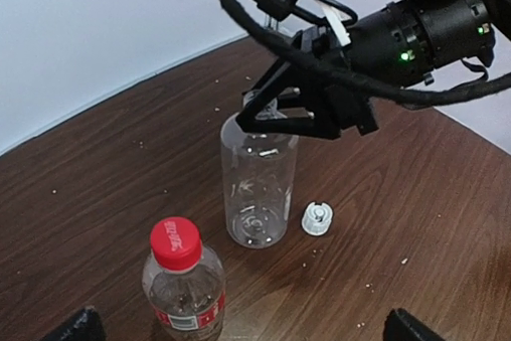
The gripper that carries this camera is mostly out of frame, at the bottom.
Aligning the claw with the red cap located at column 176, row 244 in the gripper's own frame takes 3.9cm left and 3.7cm down.
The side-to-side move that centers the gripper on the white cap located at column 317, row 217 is 8.4cm right.
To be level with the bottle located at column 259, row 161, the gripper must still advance 18.7cm.
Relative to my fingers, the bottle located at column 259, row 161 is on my right.
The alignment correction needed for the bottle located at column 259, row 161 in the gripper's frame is 1.2cm right and 3.0cm down.
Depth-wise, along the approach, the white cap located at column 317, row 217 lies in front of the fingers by 25.2cm.
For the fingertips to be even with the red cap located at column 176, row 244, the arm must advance 8.7cm.
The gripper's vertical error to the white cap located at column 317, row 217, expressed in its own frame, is 13.1cm down.
